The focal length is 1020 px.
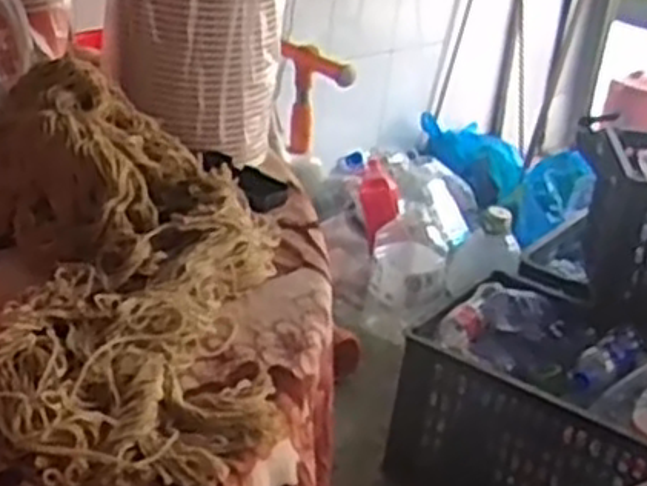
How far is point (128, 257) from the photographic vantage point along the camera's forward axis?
75.7 cm

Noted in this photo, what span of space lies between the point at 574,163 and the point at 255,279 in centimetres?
164.4

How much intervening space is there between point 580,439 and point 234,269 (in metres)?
0.958

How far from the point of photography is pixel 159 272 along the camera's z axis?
2.475 ft

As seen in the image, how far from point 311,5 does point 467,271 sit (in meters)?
0.806

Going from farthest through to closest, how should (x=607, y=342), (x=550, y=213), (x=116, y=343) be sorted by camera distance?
1. (x=550, y=213)
2. (x=607, y=342)
3. (x=116, y=343)

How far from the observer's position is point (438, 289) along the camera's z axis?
217.0 cm

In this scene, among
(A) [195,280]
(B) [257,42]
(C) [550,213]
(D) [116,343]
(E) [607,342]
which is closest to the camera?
(D) [116,343]

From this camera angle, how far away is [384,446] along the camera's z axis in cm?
187.3

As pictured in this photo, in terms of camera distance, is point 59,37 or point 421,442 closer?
point 59,37

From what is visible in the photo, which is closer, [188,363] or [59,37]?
[188,363]

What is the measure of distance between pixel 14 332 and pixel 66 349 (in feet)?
0.117

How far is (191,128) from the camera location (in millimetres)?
971

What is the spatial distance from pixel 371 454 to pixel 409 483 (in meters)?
0.102

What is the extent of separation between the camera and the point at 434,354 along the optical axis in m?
1.686

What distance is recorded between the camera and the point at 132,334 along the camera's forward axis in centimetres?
66.4

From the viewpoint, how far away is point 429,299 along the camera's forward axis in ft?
7.029

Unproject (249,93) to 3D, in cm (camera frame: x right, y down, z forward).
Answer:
(-7.2, -14.6, 98.7)

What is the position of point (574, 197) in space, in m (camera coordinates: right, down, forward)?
(0.565, -0.103, 2.329)

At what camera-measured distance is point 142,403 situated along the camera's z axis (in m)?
0.622

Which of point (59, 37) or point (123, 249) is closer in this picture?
point (123, 249)

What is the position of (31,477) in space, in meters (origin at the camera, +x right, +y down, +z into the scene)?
(-0.166, 0.133, 0.575)

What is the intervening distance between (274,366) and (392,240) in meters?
1.461
